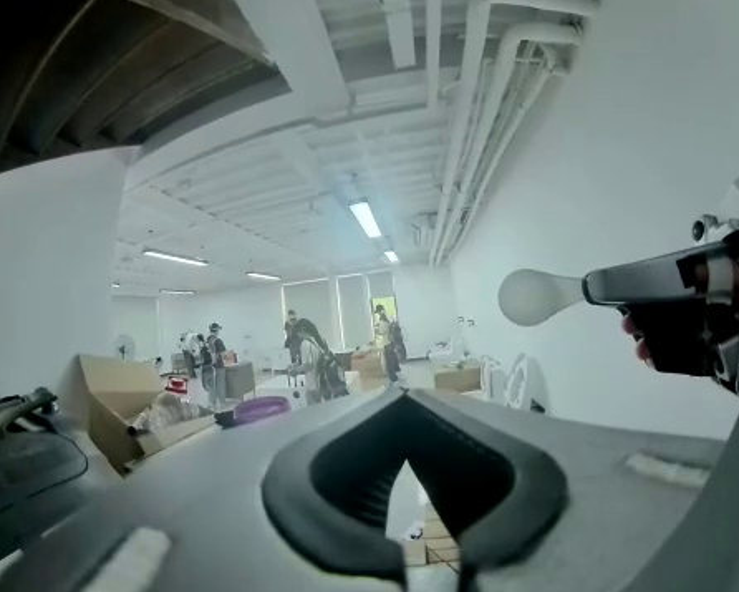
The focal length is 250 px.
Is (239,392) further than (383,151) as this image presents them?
Yes

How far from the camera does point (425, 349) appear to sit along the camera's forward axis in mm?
4838

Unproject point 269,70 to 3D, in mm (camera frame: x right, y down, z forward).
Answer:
(-573, -1165, 987)

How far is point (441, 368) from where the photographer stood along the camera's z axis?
123.22 inches

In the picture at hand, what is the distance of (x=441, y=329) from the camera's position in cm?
482.1

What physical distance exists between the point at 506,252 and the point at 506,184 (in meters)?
0.609

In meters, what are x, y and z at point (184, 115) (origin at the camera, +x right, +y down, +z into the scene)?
(-1.205, -1.081, 1.165)

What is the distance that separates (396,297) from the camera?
5005 millimetres

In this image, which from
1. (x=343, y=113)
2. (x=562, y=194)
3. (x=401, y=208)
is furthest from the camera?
(x=401, y=208)

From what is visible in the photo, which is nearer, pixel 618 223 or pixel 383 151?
pixel 618 223

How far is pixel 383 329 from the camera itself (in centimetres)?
496.0

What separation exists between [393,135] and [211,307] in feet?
16.242

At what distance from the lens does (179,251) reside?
3783 millimetres

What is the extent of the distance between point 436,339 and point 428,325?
31.0cm

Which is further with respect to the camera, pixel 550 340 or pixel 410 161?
pixel 410 161

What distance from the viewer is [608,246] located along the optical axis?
75.5 centimetres

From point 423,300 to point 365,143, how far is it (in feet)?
12.227

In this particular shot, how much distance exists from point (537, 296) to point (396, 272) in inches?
194.01

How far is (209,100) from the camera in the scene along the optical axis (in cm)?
110.2

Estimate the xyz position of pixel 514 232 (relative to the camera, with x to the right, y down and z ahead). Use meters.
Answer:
(1.168, -0.495, 1.770)

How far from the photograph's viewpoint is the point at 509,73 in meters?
0.777

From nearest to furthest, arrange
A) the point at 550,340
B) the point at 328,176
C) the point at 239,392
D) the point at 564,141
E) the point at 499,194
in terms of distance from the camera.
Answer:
1. the point at 564,141
2. the point at 550,340
3. the point at 499,194
4. the point at 328,176
5. the point at 239,392

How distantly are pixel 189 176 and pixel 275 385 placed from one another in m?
2.879
